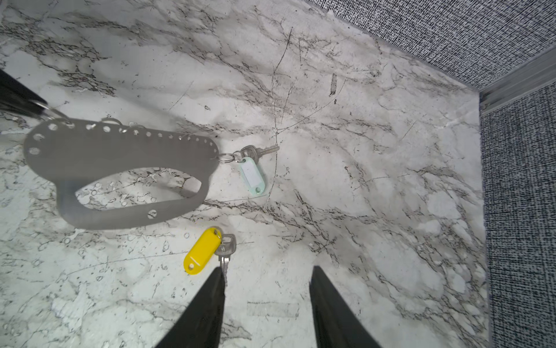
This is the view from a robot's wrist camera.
The way the yellow-tagged key must go, vertically in the frame, to land at the pale teal tag is up.
As seen in the photo, from the pale teal tag the gripper is off to the right.
The gripper backs away from the yellow-tagged key by moving to the right.
